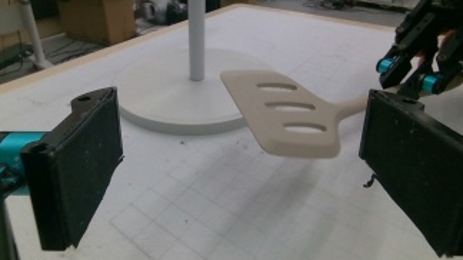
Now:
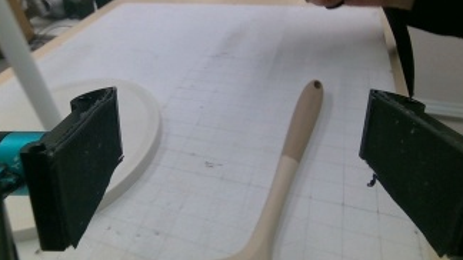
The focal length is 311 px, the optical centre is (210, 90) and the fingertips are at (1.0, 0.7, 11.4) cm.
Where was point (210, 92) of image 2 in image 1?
[324, 78]
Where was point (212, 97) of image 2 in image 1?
[325, 82]
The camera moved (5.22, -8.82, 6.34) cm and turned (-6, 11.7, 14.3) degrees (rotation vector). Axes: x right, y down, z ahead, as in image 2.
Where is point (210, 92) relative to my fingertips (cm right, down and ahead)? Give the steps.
Match in image 1: (324, 78)
Lens distortion: small
Without the rotation = (324, 78) rotated by (6, -11.7, -14.3) degrees = (248, 28)
Disparity in y = 28 - 92 = -64 px
Pixels from centre = 28 - 90 = -62 px
Depth = (focal length * move down - pixels from centre * move ahead) / disparity = (311 * (-8.82) - (-62) * 6.34) / (-64) = (-2743.02 - (-393.08)) / (-64) = -2349.94 / (-64) = 36.7 cm
Right of the camera = (x - centre x) * depth / focal length = (210 - 210) * 36.7 / 311 = 0.0 cm
Down from the camera = (y - centre y) * depth / focal length = (92 - 90) * 36.7 / 311 = 0.2 cm
Offset = (right, down, depth) - fingertips = (0.0, 0.2, 36.7) - (1.0, 0.7, 11.4) = (-1.0, -0.5, 25.3) cm
Would the fingertips close on that exact spot? no
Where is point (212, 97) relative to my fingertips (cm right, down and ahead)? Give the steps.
Match in image 1: (325, 82)
Lens distortion: small
Without the rotation = (325, 82) rotated by (6, -11.7, -14.3) degrees = (249, 31)
Disparity in y = 31 - 97 = -66 px
Pixels from centre = 31 - 90 = -59 px
Depth = (focal length * move down - pixels from centre * move ahead) / disparity = (311 * (-8.82) - (-59) * 6.34) / (-66) = (-2743.02 - (-374.06)) / (-66) = -2368.96 / (-66) = 35.9 cm
Right of the camera = (x - centre x) * depth / focal length = (212 - 210) * 35.9 / 311 = 0.2 cm
Down from the camera = (y - centre y) * depth / focal length = (97 - 90) * 35.9 / 311 = 0.8 cm
Offset = (right, down, depth) - fingertips = (0.2, 0.8, 35.9) - (1.0, 0.7, 11.4) = (-0.8, 0.1, 24.5) cm
Would the fingertips close on that exact spot? no
